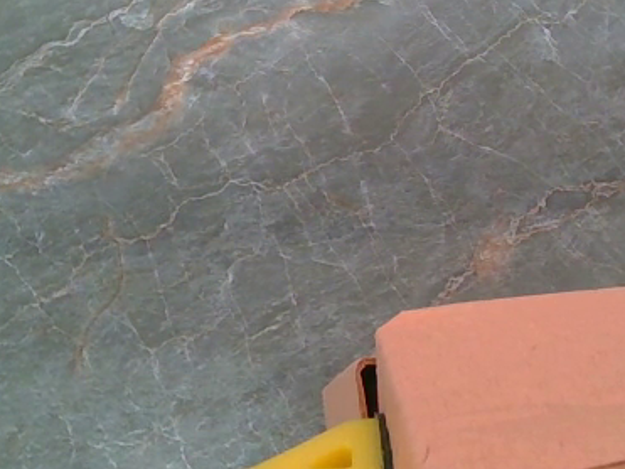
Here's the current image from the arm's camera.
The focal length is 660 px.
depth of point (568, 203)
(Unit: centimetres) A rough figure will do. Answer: 21 centimetres
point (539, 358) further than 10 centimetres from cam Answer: no
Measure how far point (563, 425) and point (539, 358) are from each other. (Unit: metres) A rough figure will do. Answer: 0.01 metres
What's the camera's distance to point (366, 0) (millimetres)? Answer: 224 millimetres
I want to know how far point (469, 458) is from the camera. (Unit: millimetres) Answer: 71 millimetres
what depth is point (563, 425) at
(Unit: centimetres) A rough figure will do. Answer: 7 centimetres
